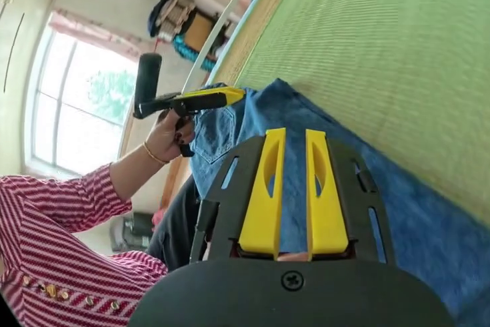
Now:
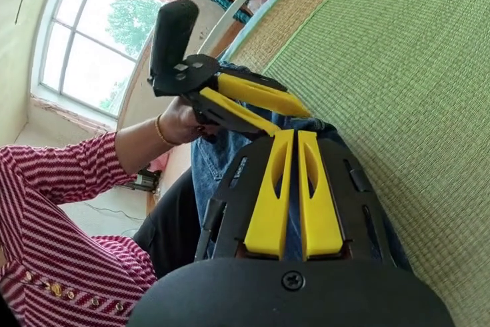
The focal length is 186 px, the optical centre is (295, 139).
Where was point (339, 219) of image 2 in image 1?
on the gripper
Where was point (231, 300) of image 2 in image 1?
on the gripper
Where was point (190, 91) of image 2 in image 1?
moved
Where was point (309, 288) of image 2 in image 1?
on the gripper
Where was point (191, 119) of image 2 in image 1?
moved
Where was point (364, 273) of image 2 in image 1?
on the gripper
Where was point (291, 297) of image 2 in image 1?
on the gripper
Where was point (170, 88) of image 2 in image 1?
moved
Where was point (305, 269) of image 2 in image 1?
on the gripper
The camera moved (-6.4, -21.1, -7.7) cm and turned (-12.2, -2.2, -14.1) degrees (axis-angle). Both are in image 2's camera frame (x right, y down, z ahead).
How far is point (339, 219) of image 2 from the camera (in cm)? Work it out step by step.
In image 1: it moves with the camera, so can't triangulate
Depth ≈ 6.9 cm
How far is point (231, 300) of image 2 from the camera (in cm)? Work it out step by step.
In image 1: it moves with the camera, so can't triangulate
Depth ≈ 3.8 cm
